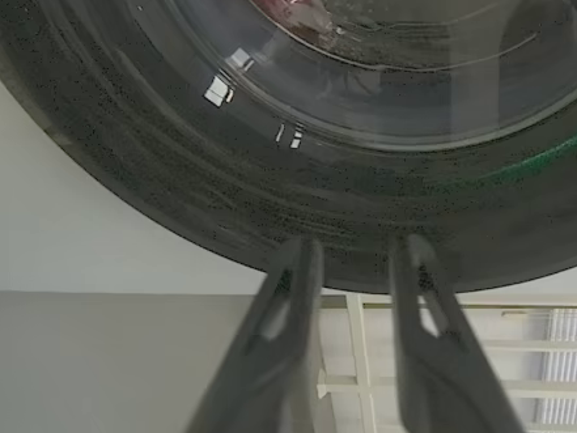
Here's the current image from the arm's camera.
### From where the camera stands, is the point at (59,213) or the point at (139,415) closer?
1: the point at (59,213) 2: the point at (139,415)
1

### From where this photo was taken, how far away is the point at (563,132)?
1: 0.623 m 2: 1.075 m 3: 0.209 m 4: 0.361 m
4

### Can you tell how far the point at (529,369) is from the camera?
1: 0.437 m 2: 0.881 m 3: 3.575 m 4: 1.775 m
4

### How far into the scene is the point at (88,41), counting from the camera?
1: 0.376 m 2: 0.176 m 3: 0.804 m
1

